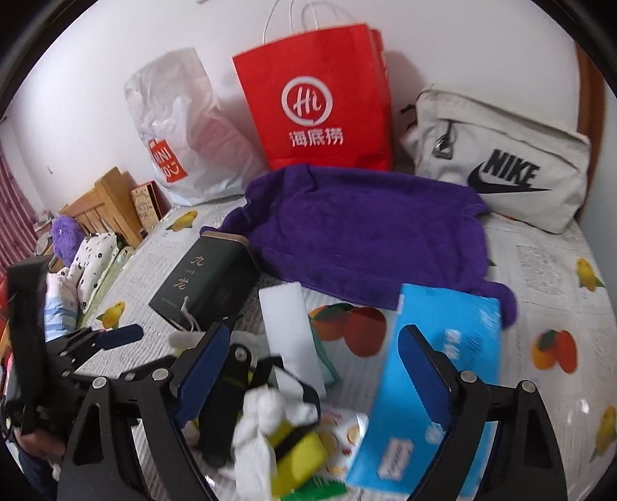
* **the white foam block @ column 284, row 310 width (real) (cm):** 2.8
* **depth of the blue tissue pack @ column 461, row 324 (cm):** 14.2
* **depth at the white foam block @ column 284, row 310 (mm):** 152
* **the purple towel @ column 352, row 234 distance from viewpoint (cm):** 30.8
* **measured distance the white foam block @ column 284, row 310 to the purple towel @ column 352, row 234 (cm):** 18.4
